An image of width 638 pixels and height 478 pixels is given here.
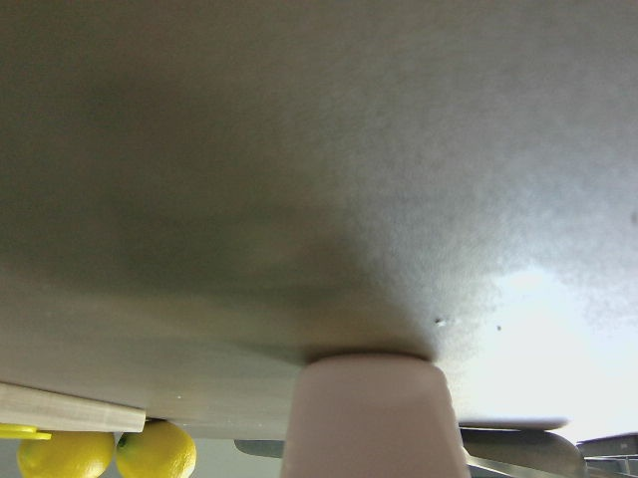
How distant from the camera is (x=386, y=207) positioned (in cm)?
7.1

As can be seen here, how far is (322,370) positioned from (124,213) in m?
0.11

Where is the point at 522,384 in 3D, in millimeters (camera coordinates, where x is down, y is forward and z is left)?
(69, 216, -95)

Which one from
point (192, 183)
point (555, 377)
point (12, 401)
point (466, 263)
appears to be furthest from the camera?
point (12, 401)

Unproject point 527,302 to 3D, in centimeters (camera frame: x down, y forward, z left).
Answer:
(1.5, 10.9, -4.9)

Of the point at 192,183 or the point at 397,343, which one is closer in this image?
the point at 192,183

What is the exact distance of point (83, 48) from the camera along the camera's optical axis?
1.75 inches

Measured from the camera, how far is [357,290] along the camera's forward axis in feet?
0.34

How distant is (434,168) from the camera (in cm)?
6.1

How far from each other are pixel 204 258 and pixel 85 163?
3.3 cm

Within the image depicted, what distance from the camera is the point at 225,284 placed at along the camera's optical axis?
0.10 meters

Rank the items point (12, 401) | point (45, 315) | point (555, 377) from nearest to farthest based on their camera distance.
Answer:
point (45, 315) → point (555, 377) → point (12, 401)

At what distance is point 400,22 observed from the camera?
4.1 centimetres

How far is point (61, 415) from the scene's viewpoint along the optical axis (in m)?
0.29

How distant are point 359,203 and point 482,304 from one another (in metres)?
0.06

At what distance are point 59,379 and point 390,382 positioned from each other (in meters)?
0.18

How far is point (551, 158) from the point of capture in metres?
0.06

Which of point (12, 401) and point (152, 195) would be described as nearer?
point (152, 195)

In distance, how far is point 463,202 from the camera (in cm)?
6.9

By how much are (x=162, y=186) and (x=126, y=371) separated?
0.17 metres

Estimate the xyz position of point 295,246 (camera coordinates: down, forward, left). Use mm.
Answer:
(2, 84, 5)

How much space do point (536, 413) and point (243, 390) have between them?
0.21 meters
